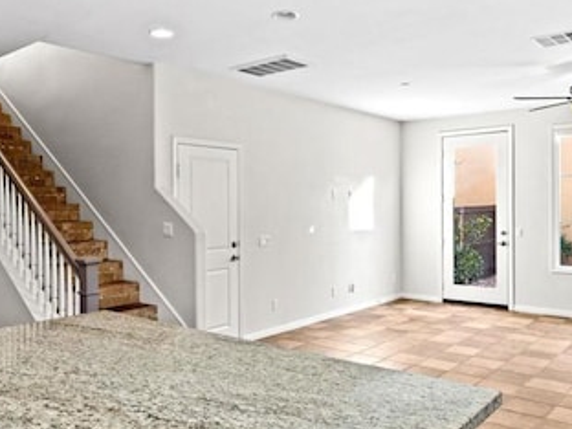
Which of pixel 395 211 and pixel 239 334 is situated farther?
pixel 395 211

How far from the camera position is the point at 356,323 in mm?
6941

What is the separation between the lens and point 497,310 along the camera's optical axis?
7794mm

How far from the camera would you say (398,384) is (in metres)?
1.79

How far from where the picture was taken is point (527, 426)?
12.6 feet

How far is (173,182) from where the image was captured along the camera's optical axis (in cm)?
518

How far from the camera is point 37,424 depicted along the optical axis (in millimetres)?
1438

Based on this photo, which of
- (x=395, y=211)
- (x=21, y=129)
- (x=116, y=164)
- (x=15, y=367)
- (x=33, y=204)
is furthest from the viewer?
(x=395, y=211)

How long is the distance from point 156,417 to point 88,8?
294 centimetres

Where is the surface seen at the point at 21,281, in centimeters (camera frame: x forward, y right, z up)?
(462, -215, -54)

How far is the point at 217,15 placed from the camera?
3791 millimetres

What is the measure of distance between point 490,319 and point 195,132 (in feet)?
14.2

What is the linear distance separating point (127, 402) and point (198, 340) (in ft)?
2.42

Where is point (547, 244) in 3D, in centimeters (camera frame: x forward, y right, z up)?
(751, 333, -38)

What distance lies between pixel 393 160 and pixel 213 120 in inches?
146

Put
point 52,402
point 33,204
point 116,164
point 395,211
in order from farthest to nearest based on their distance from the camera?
1. point 395,211
2. point 116,164
3. point 33,204
4. point 52,402

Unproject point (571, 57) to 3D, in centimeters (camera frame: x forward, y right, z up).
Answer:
(505, 245, 135)

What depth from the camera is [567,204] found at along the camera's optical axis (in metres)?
7.43

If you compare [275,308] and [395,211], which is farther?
[395,211]

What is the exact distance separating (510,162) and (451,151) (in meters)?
0.86

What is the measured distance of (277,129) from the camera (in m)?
6.37

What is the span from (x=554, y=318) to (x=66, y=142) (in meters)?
6.16

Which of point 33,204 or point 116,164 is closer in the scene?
point 33,204
